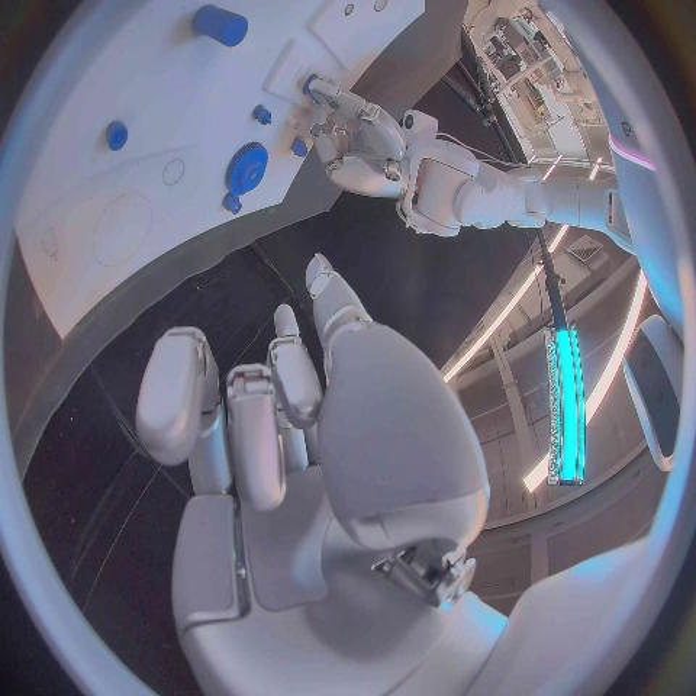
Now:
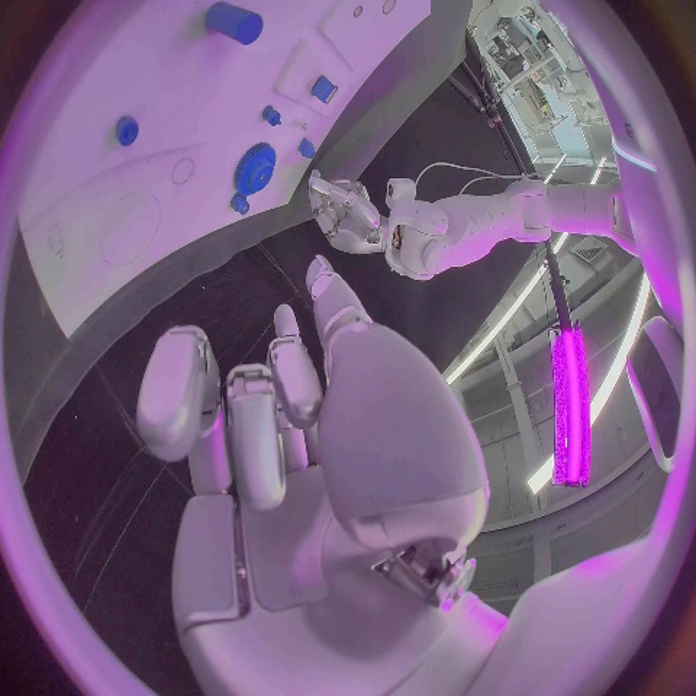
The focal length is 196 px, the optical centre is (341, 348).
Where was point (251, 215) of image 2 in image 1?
[244, 214]
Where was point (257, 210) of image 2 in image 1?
[250, 210]
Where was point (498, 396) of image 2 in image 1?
[493, 395]
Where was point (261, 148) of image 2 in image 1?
[253, 148]
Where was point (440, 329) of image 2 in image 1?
[435, 328]
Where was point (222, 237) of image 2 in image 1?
[215, 236]
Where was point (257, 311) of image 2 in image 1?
[252, 310]
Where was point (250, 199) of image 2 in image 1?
[242, 198]
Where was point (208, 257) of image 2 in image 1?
[200, 257]
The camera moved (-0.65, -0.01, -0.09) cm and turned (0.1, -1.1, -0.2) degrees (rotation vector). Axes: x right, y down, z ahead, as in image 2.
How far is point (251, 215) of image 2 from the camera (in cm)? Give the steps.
Same point in image 1: (244, 214)
Lens distortion: too large to triangulate
Depth ≈ 28.5 cm
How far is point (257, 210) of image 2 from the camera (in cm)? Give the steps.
Same point in image 1: (250, 210)
Lens distortion: too large to triangulate
Depth ≈ 29.0 cm
